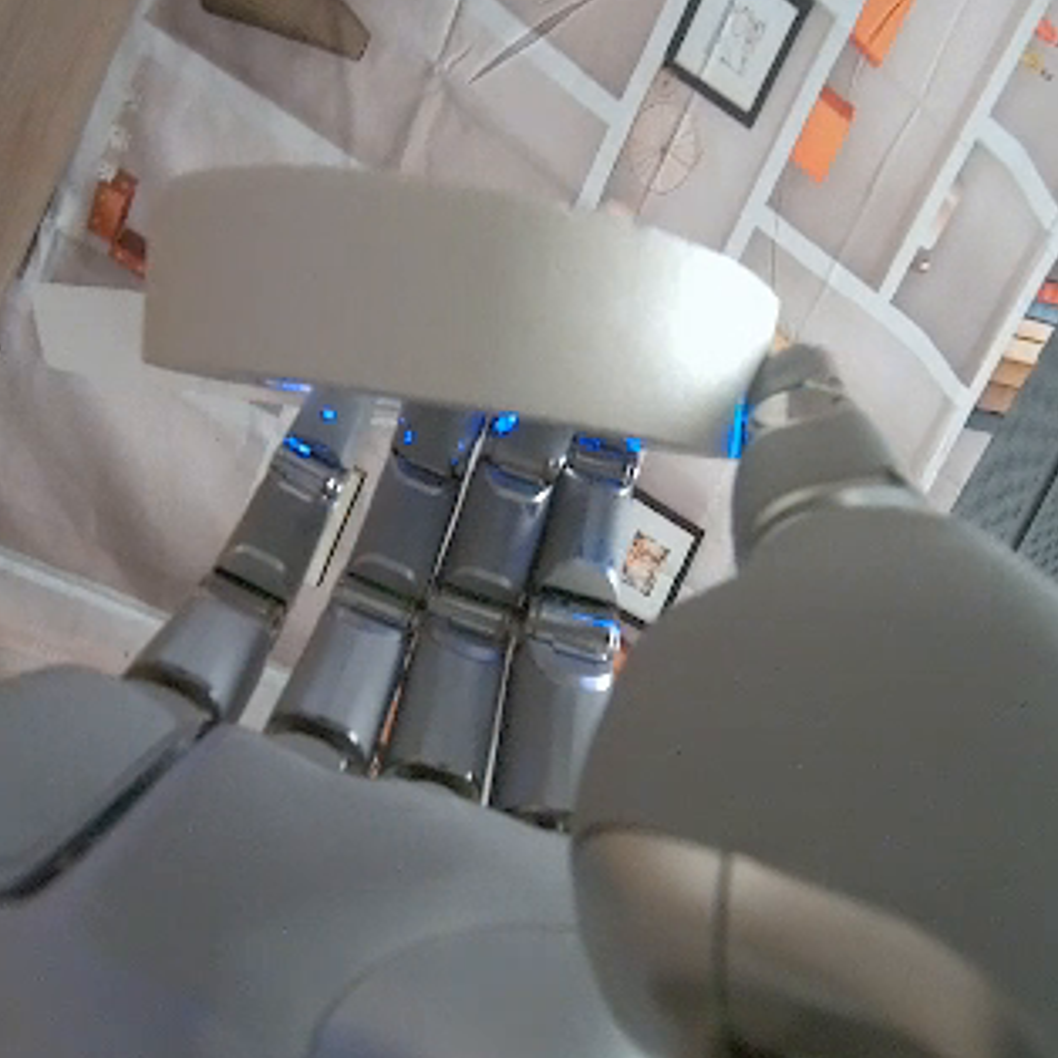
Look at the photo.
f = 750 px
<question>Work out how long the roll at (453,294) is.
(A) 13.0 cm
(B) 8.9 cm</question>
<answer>B</answer>
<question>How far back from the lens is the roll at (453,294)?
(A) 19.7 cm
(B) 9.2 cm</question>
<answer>B</answer>
